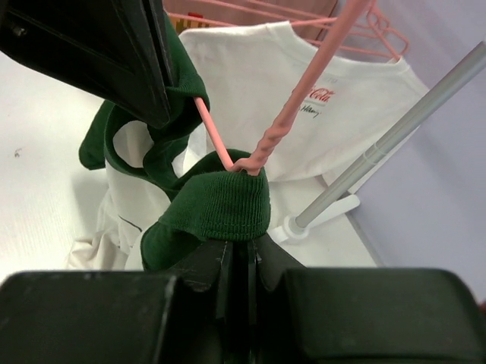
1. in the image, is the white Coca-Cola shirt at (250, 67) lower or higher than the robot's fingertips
higher
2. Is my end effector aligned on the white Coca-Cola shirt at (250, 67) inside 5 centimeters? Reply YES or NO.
NO
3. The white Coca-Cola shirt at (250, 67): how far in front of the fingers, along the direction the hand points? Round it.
~0.29 meters
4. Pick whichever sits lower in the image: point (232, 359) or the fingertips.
point (232, 359)
